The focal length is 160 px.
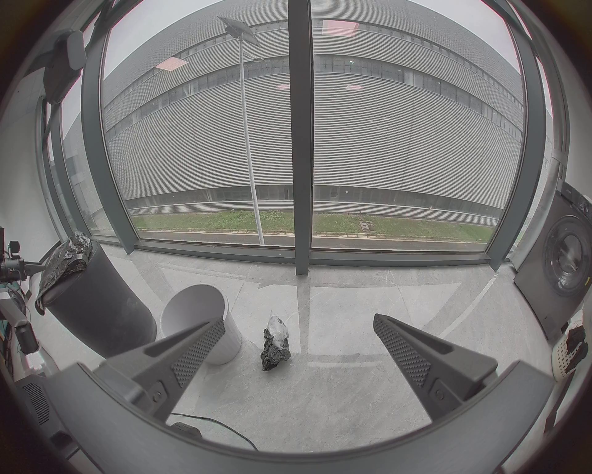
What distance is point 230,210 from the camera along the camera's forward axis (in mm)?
852

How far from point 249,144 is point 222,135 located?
0.143 metres

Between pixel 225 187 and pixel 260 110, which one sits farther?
pixel 225 187

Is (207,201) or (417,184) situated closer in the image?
(417,184)

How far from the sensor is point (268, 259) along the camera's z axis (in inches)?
35.15

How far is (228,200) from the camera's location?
2.687 ft

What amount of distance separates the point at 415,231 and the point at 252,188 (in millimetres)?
930

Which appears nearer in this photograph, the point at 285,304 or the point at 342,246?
the point at 285,304

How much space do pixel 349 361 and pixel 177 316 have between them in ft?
2.010

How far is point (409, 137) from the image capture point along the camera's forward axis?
543mm

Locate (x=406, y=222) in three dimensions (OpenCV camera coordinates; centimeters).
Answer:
(60.6, -8.3, 77.2)

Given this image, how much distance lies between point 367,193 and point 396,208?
18.4 centimetres

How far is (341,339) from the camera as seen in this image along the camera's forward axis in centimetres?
53.4

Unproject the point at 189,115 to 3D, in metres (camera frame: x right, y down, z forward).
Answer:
(-0.512, -0.587, 0.566)

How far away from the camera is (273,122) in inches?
22.96

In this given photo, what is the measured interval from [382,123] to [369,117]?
0.061 m

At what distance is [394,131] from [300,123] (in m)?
0.433

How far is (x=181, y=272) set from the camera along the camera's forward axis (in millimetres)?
837

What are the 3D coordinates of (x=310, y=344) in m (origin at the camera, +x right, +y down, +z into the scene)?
(0.054, 0.395, 0.527)

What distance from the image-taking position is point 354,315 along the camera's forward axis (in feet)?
2.015

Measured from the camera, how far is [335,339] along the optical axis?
53.7 centimetres
